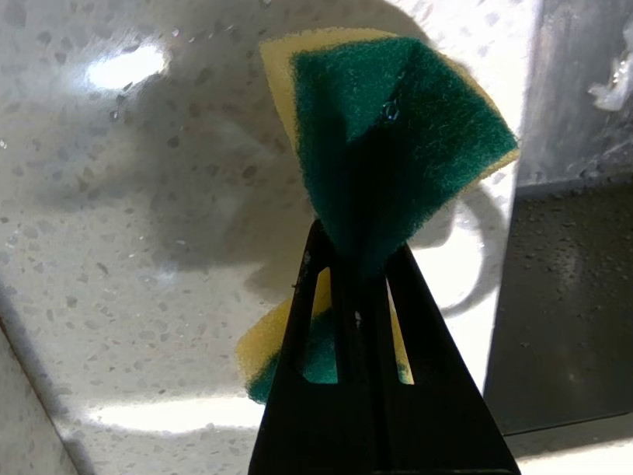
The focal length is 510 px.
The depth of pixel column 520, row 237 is 37 cm.
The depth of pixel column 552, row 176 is 41 cm.
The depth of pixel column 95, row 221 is 14 cm.
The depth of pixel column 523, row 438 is 23 cm.
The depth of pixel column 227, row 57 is 13 cm.
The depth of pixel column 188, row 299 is 16 cm.
